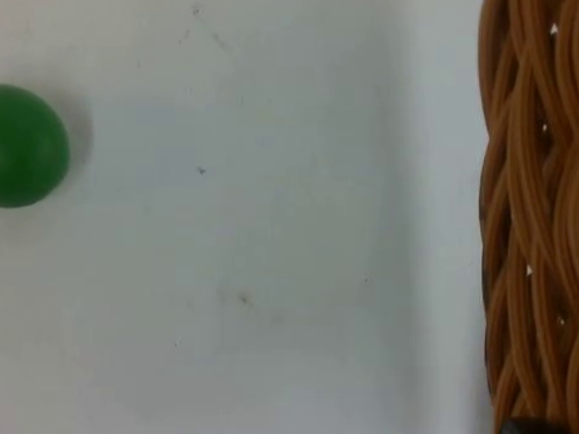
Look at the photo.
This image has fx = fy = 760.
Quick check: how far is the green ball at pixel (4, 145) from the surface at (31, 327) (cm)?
7.4 cm
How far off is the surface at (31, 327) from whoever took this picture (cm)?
29.5 cm
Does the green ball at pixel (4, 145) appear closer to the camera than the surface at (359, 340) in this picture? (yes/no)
yes
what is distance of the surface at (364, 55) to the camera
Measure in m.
0.376 m
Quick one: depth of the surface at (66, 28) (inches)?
12.5 in
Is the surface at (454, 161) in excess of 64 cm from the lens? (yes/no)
no
